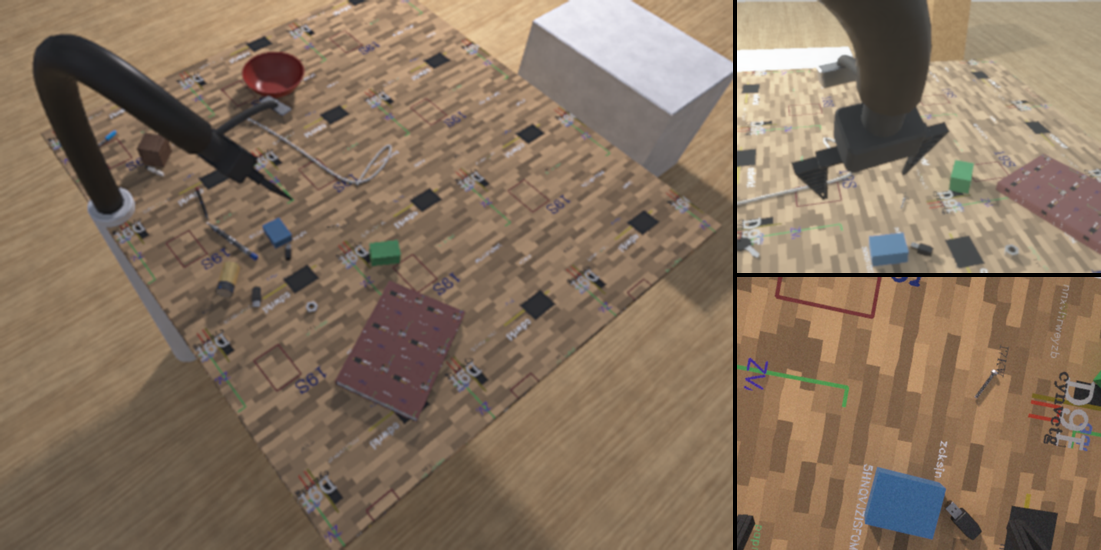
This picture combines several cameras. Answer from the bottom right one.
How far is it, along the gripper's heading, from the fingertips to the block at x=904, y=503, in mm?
75 millimetres.
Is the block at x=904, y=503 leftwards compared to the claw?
No.
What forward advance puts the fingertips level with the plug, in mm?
78 millimetres.
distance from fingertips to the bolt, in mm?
162 millimetres.
